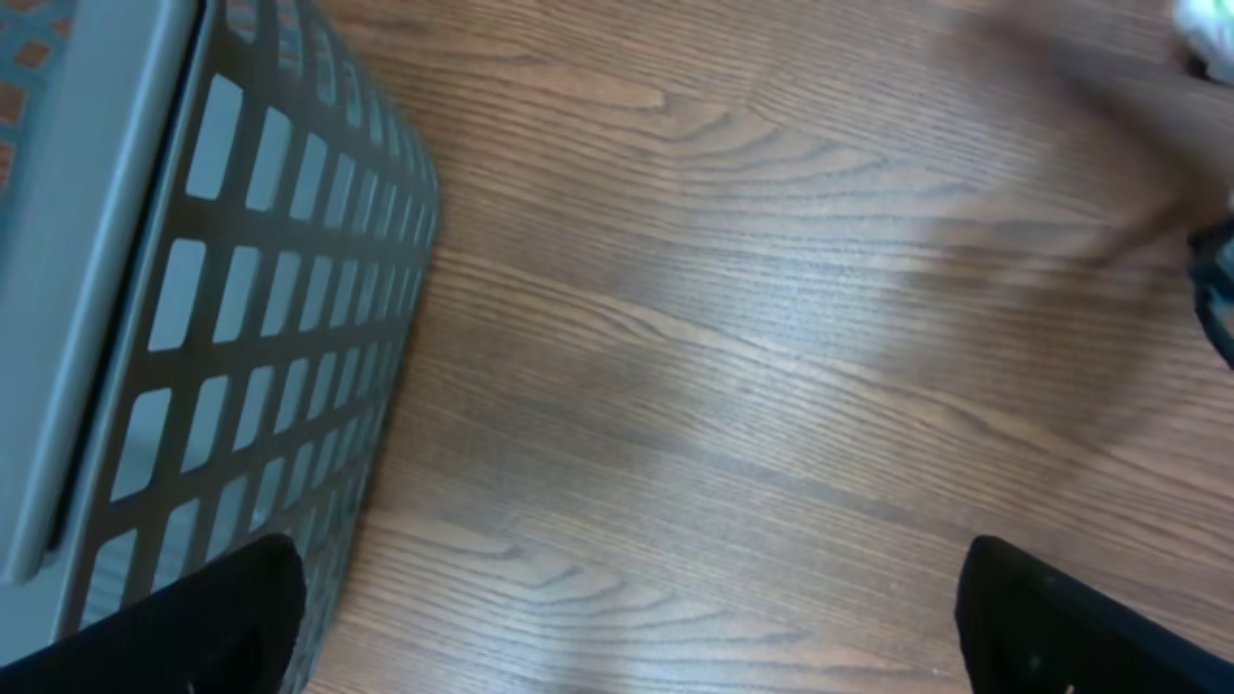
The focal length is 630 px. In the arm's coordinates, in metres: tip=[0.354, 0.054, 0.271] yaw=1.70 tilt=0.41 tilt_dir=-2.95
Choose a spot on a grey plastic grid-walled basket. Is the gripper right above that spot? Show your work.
Grey plastic grid-walled basket: at (263, 288)
Where the gripper would land: (631, 385)
Gap right in the image: about -0.104 m
Gap up in the image: about 0.047 m
Image right, in the arm's axes = (cos(yaw), sin(yaw)) = (cos(1.70), sin(1.70)) = (-0.129, 0.992)
Image up, in the arm's axes = (-sin(yaw), cos(yaw)) = (-0.992, -0.129)
Move = gap right * image right + gap up * image up = -0.104 * (-0.129, 0.992) + 0.047 * (-0.992, -0.129) = (-0.033, -0.109) m
Goal = tip + move = (0.354, 0.054) + (-0.033, -0.109) = (0.321, -0.055) m
Length of the move = sqrt((-0.033)^2 + (-0.109)^2) = 0.114 m
Lined up (within 0.02 m)? 0.114 >= 0.02, so no
